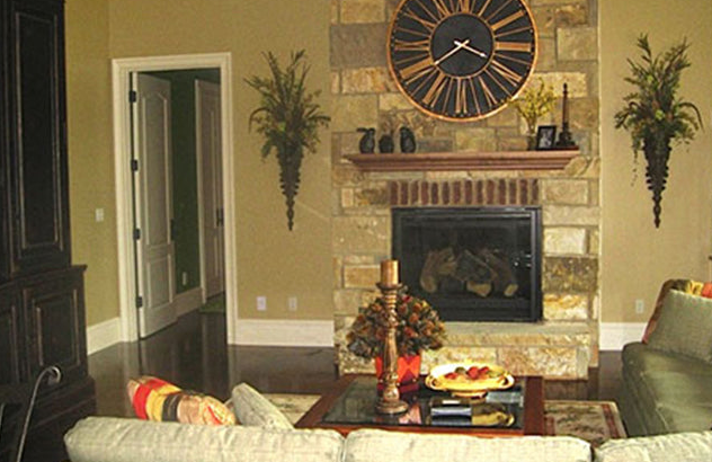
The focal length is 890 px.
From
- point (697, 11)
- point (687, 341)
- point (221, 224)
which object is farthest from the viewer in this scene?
point (221, 224)

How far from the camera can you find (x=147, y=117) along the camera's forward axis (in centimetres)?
777

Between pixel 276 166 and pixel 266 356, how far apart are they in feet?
4.96

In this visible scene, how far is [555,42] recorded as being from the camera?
600 cm

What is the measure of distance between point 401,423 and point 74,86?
4.53 m

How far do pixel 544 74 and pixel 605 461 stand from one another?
4291 mm

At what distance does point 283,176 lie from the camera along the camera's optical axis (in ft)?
23.0

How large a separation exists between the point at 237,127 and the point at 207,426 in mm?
5108

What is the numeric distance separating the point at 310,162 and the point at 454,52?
1610mm

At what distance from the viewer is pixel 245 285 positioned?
735cm

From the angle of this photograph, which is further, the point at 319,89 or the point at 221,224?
the point at 221,224

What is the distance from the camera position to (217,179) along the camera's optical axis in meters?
9.94

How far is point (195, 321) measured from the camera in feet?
27.6

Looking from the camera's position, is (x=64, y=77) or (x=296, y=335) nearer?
(x=64, y=77)

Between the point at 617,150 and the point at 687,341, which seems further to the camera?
the point at 617,150

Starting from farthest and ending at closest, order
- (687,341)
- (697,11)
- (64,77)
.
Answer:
(697,11)
(64,77)
(687,341)

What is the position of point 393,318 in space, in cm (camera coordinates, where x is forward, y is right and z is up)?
(361, 15, -35)

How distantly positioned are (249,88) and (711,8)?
3.57 metres

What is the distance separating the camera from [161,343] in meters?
7.50

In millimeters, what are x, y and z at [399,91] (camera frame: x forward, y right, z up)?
(6230, 303, 970)

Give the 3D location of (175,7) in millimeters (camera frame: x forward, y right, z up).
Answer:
(7276, -1463, 1810)

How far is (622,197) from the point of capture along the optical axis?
6795mm

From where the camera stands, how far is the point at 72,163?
6.93 metres
